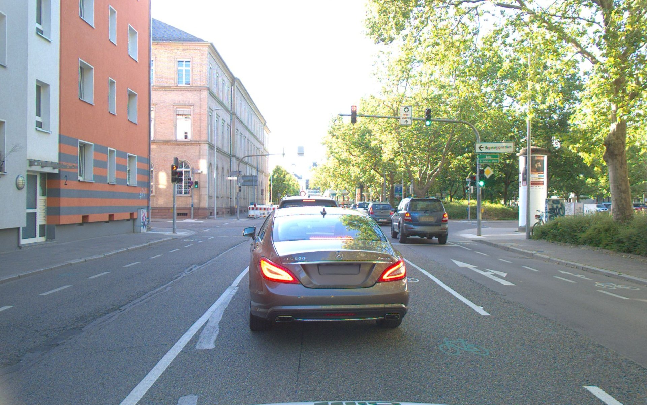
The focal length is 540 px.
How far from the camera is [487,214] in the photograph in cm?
4773

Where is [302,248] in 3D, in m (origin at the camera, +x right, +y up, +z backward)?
(-0.27, -0.49, -5.71)

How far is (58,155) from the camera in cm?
1778

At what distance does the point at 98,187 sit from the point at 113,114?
321 cm

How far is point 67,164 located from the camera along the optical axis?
18.3 m

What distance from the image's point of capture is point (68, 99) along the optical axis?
1833 cm

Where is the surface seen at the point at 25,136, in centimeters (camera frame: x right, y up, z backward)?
(-870, 172, -1559)

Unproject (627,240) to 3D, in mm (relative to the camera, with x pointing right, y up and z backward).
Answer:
(8758, -1153, -15970)

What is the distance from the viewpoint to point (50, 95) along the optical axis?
17265mm

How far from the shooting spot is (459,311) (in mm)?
7804

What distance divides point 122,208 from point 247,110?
44.7m

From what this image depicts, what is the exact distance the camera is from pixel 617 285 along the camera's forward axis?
10999mm

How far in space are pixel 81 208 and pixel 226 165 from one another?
3462 centimetres

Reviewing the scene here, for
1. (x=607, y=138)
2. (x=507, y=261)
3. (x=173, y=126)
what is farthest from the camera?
(x=173, y=126)

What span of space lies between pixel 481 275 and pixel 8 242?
1265cm

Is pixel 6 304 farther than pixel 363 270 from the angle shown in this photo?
Yes

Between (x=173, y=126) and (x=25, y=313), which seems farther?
(x=173, y=126)

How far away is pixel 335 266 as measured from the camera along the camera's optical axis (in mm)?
5669

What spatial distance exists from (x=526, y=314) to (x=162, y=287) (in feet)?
20.8

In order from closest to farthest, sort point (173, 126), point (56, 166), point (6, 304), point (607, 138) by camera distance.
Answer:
point (6, 304), point (56, 166), point (607, 138), point (173, 126)

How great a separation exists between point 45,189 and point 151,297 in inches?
432

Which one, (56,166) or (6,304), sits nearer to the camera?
(6,304)

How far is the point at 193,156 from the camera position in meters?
44.1
